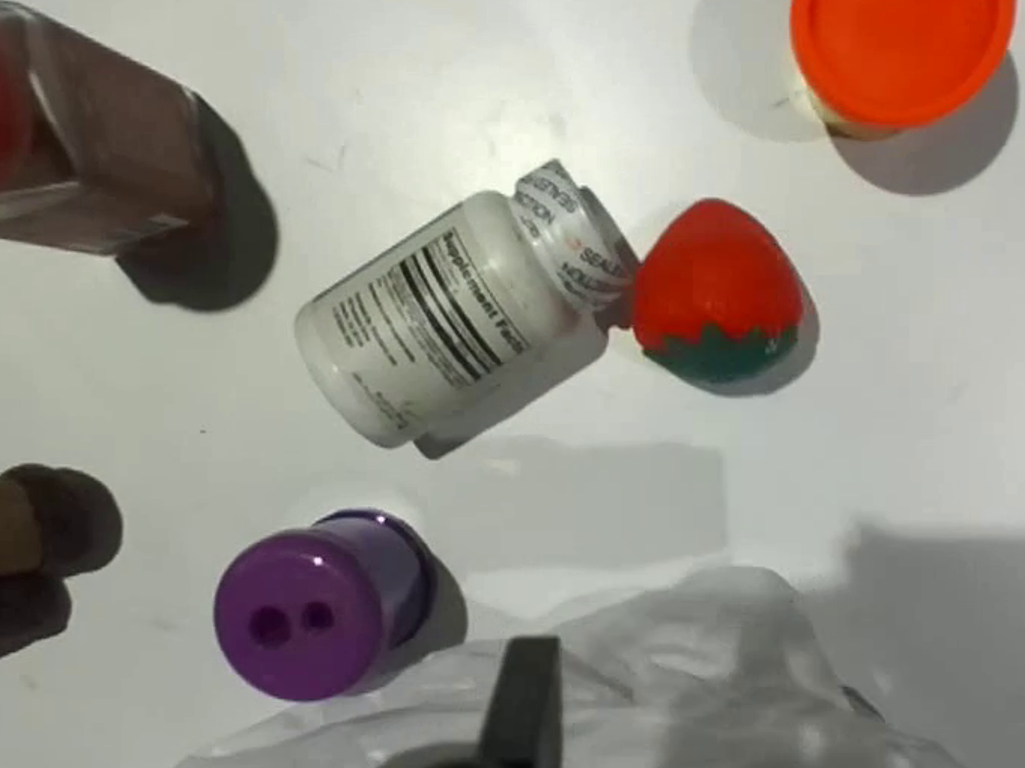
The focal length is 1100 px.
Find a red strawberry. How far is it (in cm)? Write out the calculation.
Position in the image: (717, 284)
Edge pixels: (650, 252), (792, 350)
Apparent size = sqrt((792 - 650)^2 + (350 - 252)^2) = 173 px
Real size: about 4.5 cm
Distance = focal length * real size / apparent size = 1100 * 4.5 / 173 = 28.6 cm
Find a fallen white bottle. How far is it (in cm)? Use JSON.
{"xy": [435, 314], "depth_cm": 27.6}
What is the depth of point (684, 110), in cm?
31.2
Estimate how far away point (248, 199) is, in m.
0.326
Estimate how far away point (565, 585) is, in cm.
33.6
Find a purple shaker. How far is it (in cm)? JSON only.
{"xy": [308, 609], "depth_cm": 28.5}
